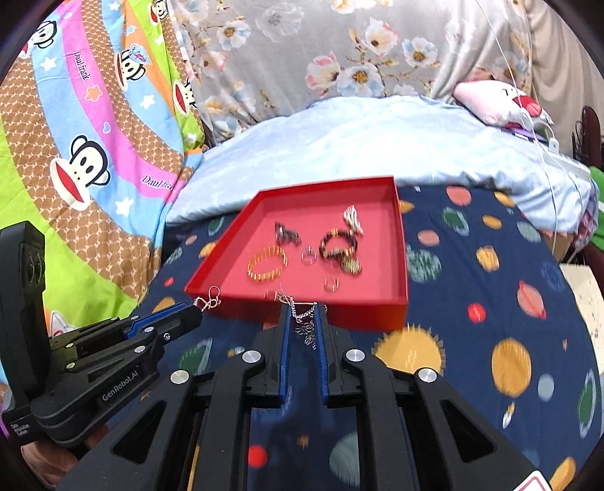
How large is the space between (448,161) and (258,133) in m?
0.820

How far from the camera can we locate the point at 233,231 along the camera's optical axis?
34.4cm

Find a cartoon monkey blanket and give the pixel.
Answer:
(87, 159)

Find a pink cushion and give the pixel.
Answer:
(502, 101)

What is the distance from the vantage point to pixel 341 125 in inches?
28.31

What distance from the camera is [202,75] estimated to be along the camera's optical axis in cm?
84.4

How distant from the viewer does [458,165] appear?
13.88 inches

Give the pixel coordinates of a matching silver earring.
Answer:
[307, 326]

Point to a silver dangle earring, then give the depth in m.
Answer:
[210, 300], 0.246 m

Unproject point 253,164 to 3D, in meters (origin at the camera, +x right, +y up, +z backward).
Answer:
(-0.136, 0.242, -0.590)

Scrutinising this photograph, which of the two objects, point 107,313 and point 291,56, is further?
point 291,56

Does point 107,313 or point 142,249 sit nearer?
point 107,313

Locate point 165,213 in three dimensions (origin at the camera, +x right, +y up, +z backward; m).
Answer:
(-0.346, 0.104, -0.509)

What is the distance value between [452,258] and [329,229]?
18.3cm

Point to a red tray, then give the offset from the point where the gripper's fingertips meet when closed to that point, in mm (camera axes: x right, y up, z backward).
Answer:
(362, 319), offset (51, -21, -68)

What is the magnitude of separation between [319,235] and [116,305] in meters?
0.427

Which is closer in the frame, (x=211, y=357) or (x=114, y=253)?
(x=211, y=357)

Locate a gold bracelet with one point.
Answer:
(267, 262)

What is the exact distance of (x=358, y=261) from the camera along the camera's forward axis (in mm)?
281

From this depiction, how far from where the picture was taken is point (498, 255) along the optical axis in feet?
0.737

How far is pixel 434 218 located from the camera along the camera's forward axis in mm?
305

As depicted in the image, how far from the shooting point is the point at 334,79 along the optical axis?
0.859 metres

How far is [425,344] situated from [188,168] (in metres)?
0.807
